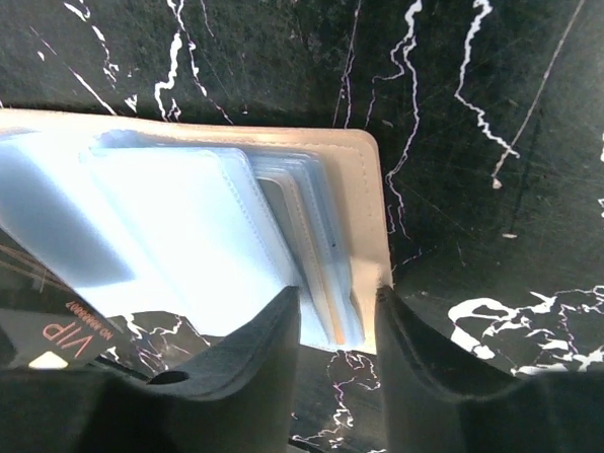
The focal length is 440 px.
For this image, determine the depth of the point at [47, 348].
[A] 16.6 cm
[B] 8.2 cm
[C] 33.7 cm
[A] 16.6 cm
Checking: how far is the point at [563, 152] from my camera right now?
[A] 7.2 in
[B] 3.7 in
[B] 3.7 in
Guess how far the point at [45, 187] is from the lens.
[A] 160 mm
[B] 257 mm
[A] 160 mm
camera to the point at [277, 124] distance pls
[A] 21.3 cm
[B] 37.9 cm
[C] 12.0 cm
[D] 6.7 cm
[C] 12.0 cm
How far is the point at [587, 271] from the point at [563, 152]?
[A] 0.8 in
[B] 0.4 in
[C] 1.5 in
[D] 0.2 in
[C] 1.5 in
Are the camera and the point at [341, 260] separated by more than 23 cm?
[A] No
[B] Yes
[A] No
